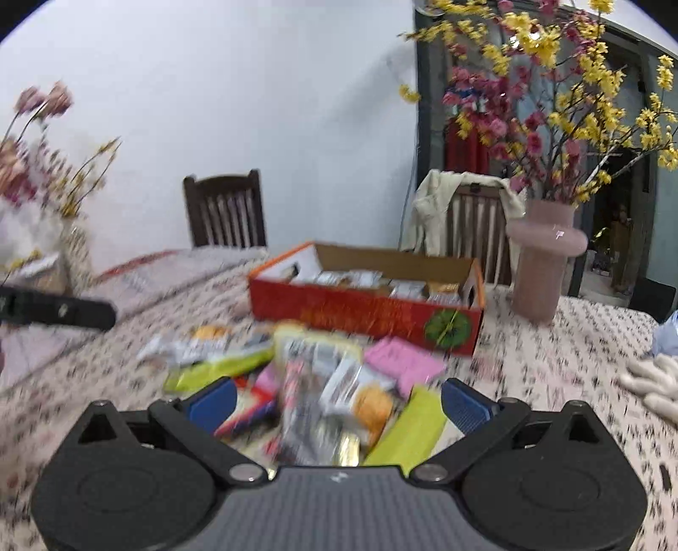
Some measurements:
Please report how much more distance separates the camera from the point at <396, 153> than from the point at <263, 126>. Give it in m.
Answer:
~0.49m
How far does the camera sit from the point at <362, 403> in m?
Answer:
~0.26m
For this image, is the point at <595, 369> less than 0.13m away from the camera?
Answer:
no
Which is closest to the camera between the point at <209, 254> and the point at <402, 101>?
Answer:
the point at <209, 254>
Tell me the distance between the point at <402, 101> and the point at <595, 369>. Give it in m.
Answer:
~1.85m
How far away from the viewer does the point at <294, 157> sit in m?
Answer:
~1.54m
